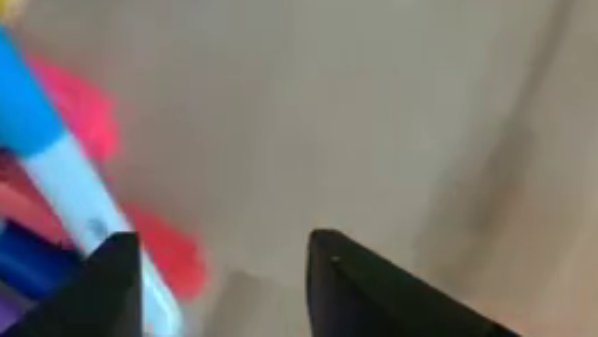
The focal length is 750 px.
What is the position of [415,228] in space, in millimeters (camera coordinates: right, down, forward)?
(30, 16, 206)

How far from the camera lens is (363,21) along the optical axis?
0.194 m

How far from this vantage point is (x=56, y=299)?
0.080 metres

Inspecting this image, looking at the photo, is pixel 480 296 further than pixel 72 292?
Yes

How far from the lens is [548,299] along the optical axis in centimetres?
22.3

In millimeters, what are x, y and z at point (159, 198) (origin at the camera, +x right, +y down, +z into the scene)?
(-35, 7, 183)

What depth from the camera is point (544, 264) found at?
8.69 inches

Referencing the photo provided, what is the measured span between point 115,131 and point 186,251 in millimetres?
33

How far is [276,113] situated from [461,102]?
0.051 m

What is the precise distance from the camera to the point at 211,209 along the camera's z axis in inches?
7.38

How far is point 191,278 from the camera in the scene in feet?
0.579

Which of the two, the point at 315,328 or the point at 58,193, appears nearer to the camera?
the point at 315,328

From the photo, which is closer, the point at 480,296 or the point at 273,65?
the point at 273,65

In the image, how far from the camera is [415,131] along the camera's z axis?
202mm

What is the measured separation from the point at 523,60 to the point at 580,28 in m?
0.019

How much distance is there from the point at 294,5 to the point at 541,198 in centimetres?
8.7

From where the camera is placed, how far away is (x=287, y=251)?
196 mm

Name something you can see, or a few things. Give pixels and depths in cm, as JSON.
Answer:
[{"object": "blue-capped white marker", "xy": [12, 113], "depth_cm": 13.8}]
